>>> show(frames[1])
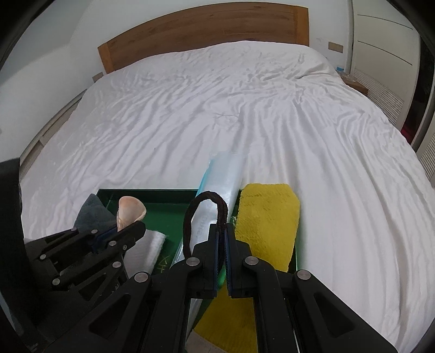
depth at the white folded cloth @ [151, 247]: 20.0 cm
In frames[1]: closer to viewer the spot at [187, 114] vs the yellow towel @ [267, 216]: The yellow towel @ [267, 216]
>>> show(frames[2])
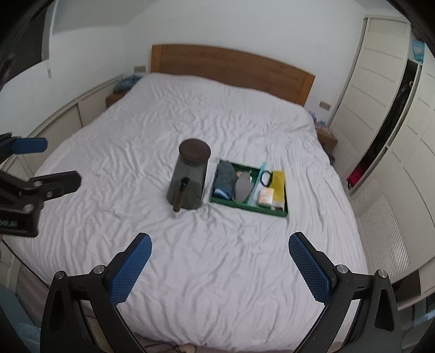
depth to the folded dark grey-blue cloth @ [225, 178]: 59.2 cm
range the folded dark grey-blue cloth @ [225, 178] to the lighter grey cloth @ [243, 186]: 6.7 cm
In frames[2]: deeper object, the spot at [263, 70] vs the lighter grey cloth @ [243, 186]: The spot at [263, 70]
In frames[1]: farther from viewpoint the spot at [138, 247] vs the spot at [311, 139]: The spot at [311, 139]
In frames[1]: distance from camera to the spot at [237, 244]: 9.4 cm
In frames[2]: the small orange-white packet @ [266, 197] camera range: 57.3 cm
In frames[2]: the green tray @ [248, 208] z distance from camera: 55.3 cm
